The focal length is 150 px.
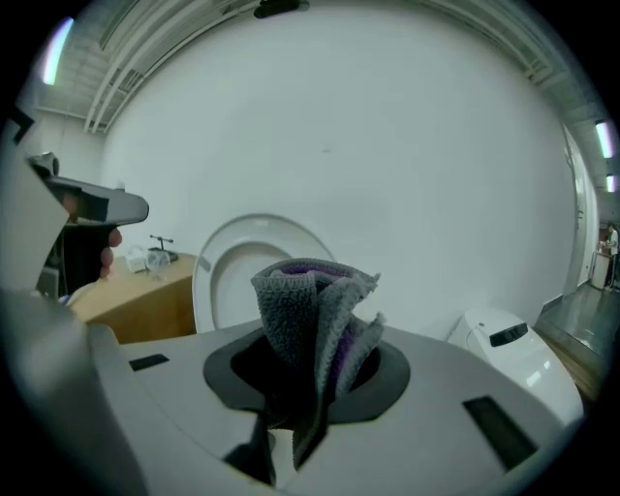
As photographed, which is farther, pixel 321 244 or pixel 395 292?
pixel 395 292

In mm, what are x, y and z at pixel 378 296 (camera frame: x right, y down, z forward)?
(238, 181, 465)

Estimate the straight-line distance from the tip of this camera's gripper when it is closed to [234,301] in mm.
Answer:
247

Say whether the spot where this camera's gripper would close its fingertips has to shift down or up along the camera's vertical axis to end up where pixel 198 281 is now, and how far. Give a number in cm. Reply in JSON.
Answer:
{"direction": "down", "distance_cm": 3.3}

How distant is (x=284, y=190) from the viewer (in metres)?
0.467

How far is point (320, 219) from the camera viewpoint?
1.512 ft

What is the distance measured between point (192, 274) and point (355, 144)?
2.190 feet

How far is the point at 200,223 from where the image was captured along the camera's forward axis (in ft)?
1.756

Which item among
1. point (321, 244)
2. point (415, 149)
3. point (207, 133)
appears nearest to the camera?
point (321, 244)

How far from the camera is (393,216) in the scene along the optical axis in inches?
16.76

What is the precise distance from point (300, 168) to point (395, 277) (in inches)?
19.18

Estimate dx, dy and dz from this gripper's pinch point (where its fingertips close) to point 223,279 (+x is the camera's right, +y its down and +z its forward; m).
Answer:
(-0.182, 0.022, 0.179)

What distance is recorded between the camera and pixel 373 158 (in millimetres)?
409

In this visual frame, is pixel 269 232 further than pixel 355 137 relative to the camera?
No

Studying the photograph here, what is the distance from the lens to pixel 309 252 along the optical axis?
247mm

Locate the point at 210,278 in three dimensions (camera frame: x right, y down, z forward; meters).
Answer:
(-0.220, 0.074, 0.282)

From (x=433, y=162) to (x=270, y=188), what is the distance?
22.77 inches

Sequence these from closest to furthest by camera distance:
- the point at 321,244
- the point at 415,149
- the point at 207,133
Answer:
the point at 321,244 → the point at 415,149 → the point at 207,133

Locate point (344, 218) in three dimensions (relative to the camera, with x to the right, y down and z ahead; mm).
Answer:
(109, -84, 450)

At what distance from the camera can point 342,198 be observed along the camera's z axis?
1.454ft

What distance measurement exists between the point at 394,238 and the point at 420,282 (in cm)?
19.3

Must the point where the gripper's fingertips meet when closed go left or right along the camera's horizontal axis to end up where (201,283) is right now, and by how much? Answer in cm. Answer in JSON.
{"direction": "left", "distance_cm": 24.3}

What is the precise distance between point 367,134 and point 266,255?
0.493 m

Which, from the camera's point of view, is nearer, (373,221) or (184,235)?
(373,221)

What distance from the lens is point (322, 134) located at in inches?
16.58

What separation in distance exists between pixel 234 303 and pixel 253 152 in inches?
19.79

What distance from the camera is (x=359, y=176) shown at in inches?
16.75
